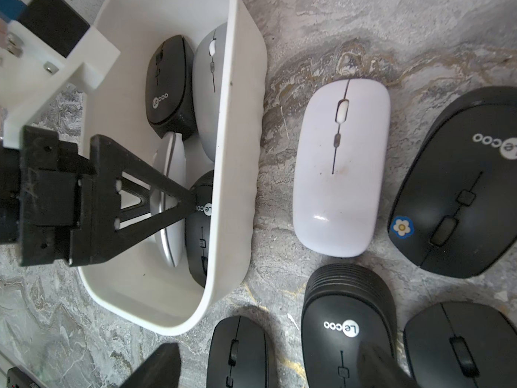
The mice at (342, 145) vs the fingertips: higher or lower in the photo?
Higher.

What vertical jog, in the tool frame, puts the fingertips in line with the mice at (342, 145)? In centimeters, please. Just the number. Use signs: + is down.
-5.4

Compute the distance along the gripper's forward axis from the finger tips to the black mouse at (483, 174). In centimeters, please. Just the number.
5.5

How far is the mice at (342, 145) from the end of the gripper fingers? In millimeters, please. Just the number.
119

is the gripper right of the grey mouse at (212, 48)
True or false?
True.

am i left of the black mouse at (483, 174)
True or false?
True.

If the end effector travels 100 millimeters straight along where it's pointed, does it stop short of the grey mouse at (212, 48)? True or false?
True.

